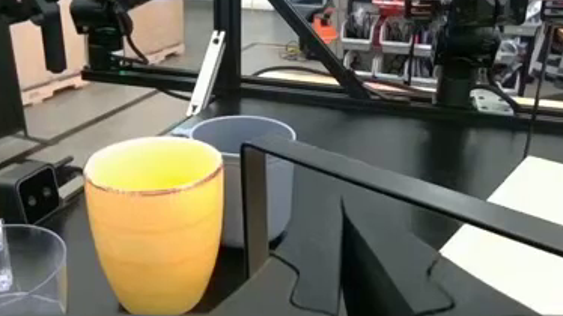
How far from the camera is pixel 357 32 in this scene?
6.989 feet

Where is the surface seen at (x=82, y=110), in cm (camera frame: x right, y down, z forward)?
(-119.1, -28.6, 292.7)

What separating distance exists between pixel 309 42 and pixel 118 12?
0.32 meters

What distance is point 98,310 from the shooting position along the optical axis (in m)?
0.34

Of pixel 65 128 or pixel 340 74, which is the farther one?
pixel 65 128

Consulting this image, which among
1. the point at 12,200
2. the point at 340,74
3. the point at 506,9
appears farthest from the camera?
the point at 340,74

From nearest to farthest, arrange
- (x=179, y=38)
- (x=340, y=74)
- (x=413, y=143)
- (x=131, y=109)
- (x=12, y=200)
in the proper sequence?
(x=12, y=200) < (x=413, y=143) < (x=340, y=74) < (x=131, y=109) < (x=179, y=38)

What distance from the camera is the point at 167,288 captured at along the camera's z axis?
12.29 inches

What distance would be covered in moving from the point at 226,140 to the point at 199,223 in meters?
0.14

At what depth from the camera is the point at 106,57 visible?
81.5 cm

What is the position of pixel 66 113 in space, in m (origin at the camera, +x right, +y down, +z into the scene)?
(-1.263, -0.264, 2.886)

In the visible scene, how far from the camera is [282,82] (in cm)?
79.6

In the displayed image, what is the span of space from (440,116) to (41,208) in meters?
0.52

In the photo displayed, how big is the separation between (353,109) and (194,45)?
131.33 inches

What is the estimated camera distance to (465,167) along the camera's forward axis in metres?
0.55

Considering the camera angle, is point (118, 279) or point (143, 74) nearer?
point (118, 279)

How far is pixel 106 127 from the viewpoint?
2.71m

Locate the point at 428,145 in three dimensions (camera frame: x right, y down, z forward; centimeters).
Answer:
(18.2, -1.6, 60.4)

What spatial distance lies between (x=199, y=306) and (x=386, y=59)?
1.91m

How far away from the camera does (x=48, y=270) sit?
273 mm

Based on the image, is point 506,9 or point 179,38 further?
point 179,38

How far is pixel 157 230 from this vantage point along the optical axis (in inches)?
11.36
